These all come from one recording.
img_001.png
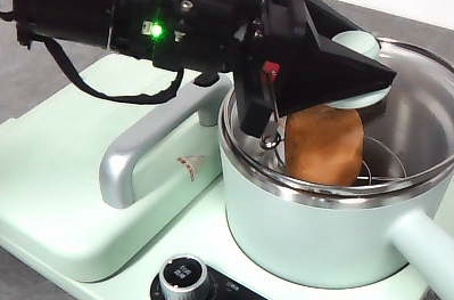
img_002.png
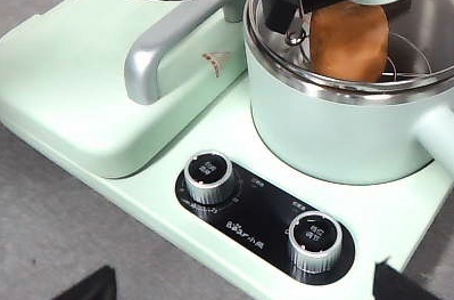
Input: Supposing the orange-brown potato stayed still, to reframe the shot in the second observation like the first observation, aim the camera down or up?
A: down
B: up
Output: B
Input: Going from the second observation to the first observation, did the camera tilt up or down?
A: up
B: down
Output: A
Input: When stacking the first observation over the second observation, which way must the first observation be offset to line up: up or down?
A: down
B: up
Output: B
